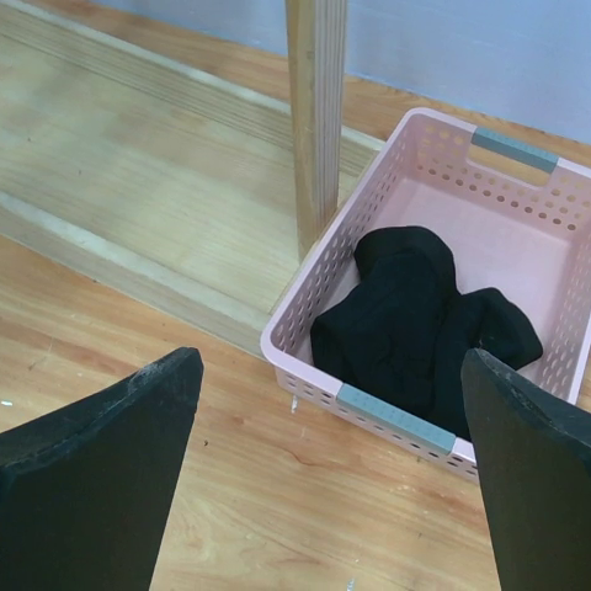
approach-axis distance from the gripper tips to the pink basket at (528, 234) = 12.1 inches.
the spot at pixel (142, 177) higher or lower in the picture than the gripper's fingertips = Higher.
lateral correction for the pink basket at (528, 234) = Right.
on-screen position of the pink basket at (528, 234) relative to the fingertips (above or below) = Above.
